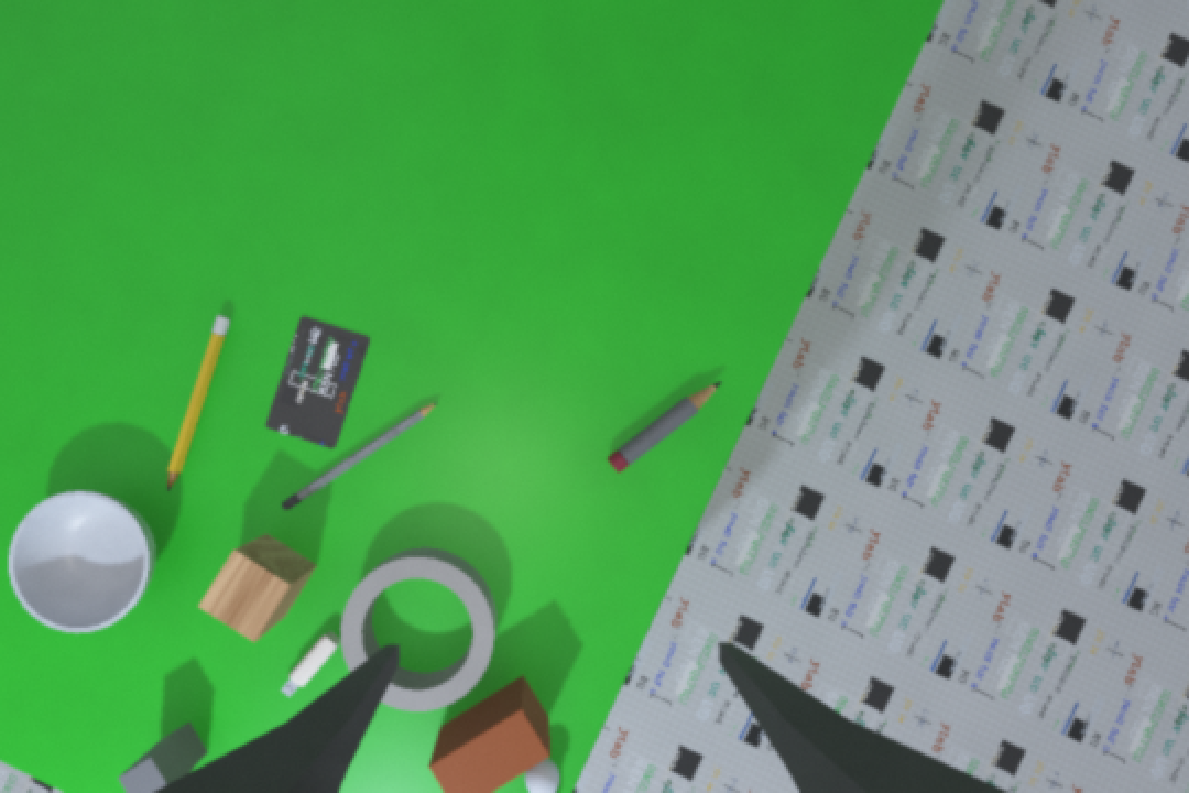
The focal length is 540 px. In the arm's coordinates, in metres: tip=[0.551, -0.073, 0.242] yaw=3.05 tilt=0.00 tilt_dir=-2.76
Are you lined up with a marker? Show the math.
Marker: at (659, 428)
Where the gripper would land: (543, 488)
Error right in the picture ≈ 0.081 m
Error up in the picture ≈ 0.045 m
Picture right, in the arm's axes = (cos(yaw), sin(yaw)) = (cos(3.05), sin(3.05)) = (-0.996, 0.091)
Picture up, in the arm's axes = (-sin(yaw), cos(yaw)) = (-0.091, -0.996)
Move = error right * picture right + error up * picture up = 0.081 * (-0.996, 0.091) + 0.045 * (-0.091, -0.996) = (-0.085, -0.037) m
Goal = tip + move = (0.551, -0.073) + (-0.085, -0.037) = (0.466, -0.110) m
Length of the move = sqrt((-0.085)^2 + (-0.037)^2) = 0.093 m
Lined up (within 0.02 m)? 0.093 >= 0.02, so no
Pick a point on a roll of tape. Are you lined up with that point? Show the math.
Roll of tape: at (408, 681)
Where the gripper would land: (543, 488)
Error right in the picture ≈ -0.095 m
Error up in the picture ≈ -0.131 m
Picture right, in the arm's axes = (cos(yaw), sin(yaw)) = (cos(3.05), sin(3.05)) = (-0.996, 0.091)
Picture up, in the arm's axes = (-sin(yaw), cos(yaw)) = (-0.091, -0.996)
Move = error right * picture right + error up * picture up = -0.095 * (-0.996, 0.091) + (-0.131) * (-0.091, -0.996) = (0.107, 0.122) m
Goal = tip + move = (0.551, -0.073) + (0.107, 0.122) = (0.658, 0.049) m
Length of the move = sqrt(0.107^2 + 0.122^2) = 0.162 m
Lined up (within 0.02 m)? 0.162 >= 0.02, so no
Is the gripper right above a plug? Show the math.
Plug: at (311, 661)
Where the gripper would land: (543, 488)
Error right in the picture ≈ -0.164 m
Error up in the picture ≈ -0.117 m
Picture right, in the arm's axes = (cos(yaw), sin(yaw)) = (cos(3.05), sin(3.05)) = (-0.996, 0.091)
Picture up, in the arm's axes = (-sin(yaw), cos(yaw)) = (-0.091, -0.996)
Move = error right * picture right + error up * picture up = -0.164 * (-0.996, 0.091) + (-0.117) * (-0.091, -0.996) = (0.174, 0.102) m
Goal = tip + move = (0.551, -0.073) + (0.174, 0.102) = (0.725, 0.029) m
Length of the move = sqrt(0.174^2 + 0.102^2) = 0.202 m
Lined up (within 0.02 m)? 0.202 >= 0.02, so no
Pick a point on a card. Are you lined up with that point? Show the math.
Card: at (318, 382)
Where the gripper would land: (543, 488)
Error right in the picture ≈ -0.164 m
Error up in the picture ≈ 0.078 m
Picture right, in the arm's axes = (cos(yaw), sin(yaw)) = (cos(3.05), sin(3.05)) = (-0.996, 0.091)
Picture up, in the arm's axes = (-sin(yaw), cos(yaw)) = (-0.091, -0.996)
Move = error right * picture right + error up * picture up = -0.164 * (-0.996, 0.091) + 0.078 * (-0.091, -0.996) = (0.156, -0.093) m
Goal = tip + move = (0.551, -0.073) + (0.156, -0.093) = (0.707, -0.166) m
Length of the move = sqrt(0.156^2 + (-0.093)^2) = 0.182 m
Lined up (within 0.02 m)? 0.182 >= 0.02, so no
